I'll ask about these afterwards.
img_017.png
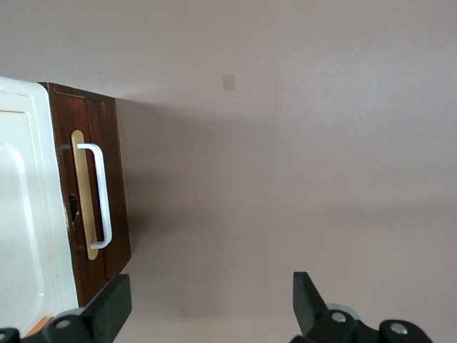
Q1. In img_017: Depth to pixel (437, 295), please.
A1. Estimated at 628 mm.

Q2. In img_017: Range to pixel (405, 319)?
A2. I'd say 640 mm.

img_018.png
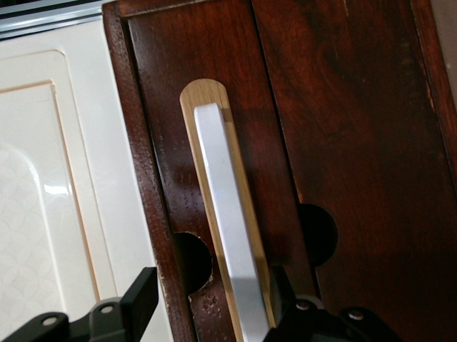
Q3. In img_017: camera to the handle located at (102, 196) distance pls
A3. The depth is 428 mm.

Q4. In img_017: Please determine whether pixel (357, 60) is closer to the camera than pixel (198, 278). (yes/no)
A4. Yes

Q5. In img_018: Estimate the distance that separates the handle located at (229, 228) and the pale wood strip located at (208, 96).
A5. Estimated: 81 mm.

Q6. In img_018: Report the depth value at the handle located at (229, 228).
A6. 141 mm, roughly.

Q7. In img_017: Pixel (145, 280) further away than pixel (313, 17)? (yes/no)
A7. Yes

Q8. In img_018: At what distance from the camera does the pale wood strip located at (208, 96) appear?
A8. The pale wood strip located at (208, 96) sits about 169 mm away.

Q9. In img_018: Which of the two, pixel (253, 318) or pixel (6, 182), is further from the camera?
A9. My answer is pixel (6, 182).

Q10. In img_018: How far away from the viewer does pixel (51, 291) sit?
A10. Roughly 176 mm.

